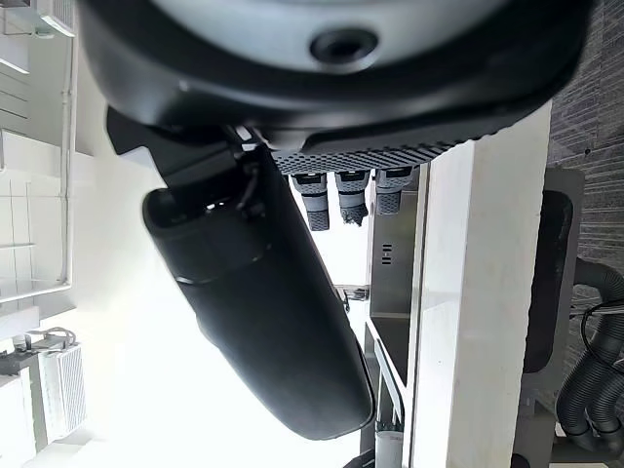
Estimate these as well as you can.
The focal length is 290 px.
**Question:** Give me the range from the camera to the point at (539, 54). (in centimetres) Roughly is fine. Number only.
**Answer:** 5

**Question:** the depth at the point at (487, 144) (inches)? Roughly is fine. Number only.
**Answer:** 9

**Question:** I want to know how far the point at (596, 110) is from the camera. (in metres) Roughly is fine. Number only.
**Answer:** 0.93

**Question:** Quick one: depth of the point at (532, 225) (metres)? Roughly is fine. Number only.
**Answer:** 0.24

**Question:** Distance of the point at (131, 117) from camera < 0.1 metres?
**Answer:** yes

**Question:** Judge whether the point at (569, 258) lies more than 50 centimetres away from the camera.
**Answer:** no

